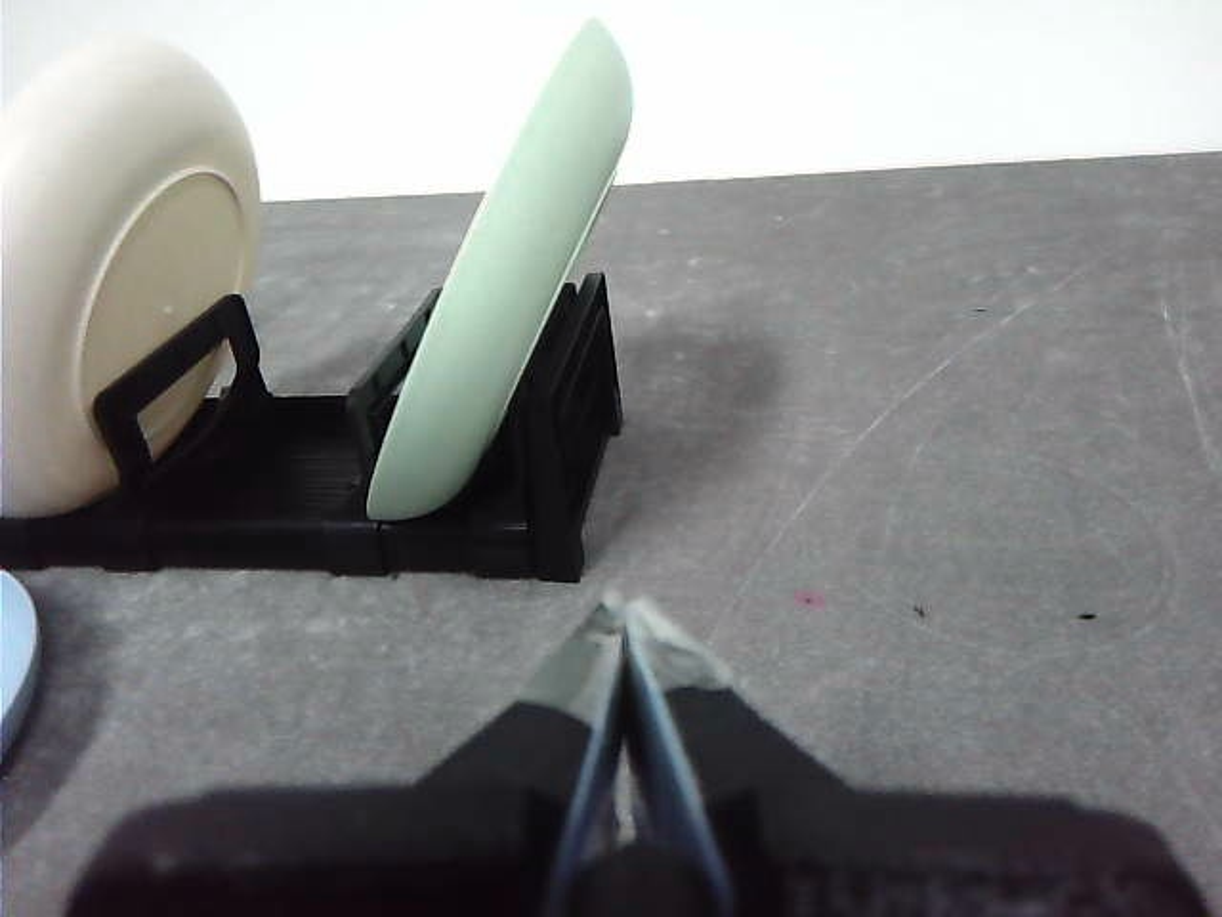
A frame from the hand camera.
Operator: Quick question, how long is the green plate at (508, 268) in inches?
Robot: around 6.8 inches
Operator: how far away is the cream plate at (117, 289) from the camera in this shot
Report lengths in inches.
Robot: around 12.1 inches
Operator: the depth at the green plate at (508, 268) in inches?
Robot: around 9.5 inches
